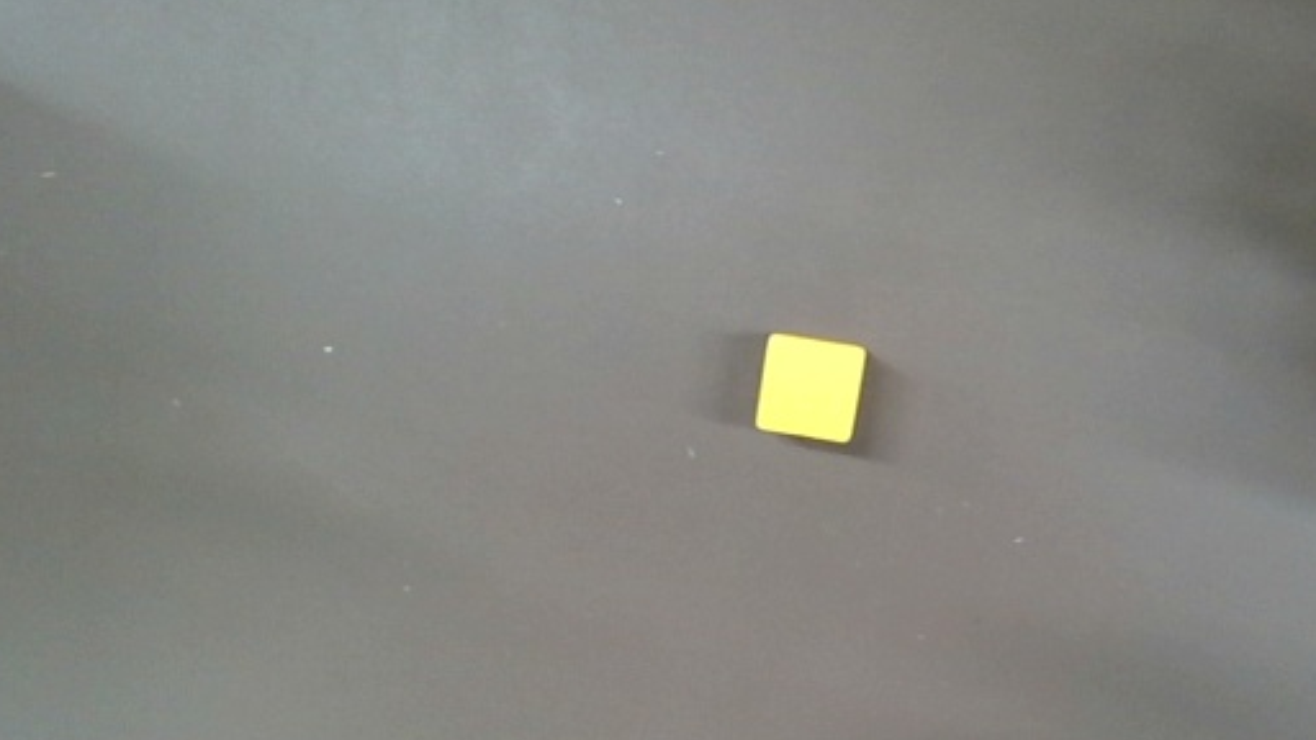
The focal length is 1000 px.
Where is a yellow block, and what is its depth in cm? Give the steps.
Location: (810, 376)
Opposite edges: (761, 381), (860, 395)
Apparent span = sqrt((860 - 761)**2 + (395 - 381)**2) = 100 px
True span ~ 5.2 cm
Depth = focal length * true span / apparent span = 1000 * 5.2 / 100 = 52.0 cm
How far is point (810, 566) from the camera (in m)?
0.58
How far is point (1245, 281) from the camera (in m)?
0.52
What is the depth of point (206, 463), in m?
0.59
